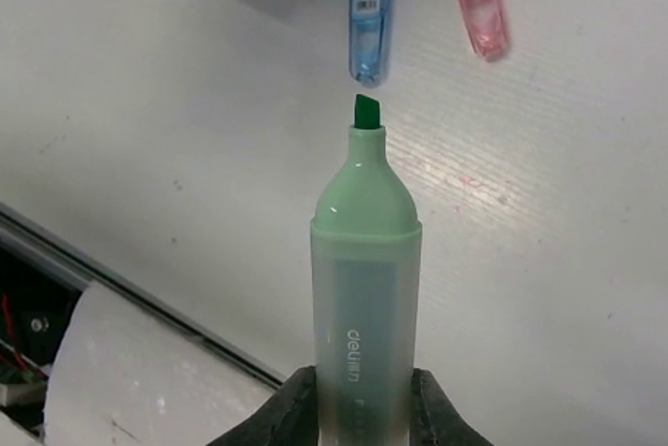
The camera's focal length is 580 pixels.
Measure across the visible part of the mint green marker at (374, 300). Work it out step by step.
True span ≈ 2.3 cm
Edges: (314, 300), (417, 300)
Apparent span = 417 - 314 = 103 px
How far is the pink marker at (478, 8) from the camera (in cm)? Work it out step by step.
True span ≈ 2.2 cm
Edges: (463, 11), (500, 4)
Apparent span = sqrt((500 - 463)^2 + (11 - 4)^2) = 38 px
Depth = focal length * true span / apparent span = 580 * 2.2 / 38 = 33.6 cm
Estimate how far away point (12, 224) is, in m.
0.46
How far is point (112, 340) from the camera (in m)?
0.43
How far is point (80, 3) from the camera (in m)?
0.44
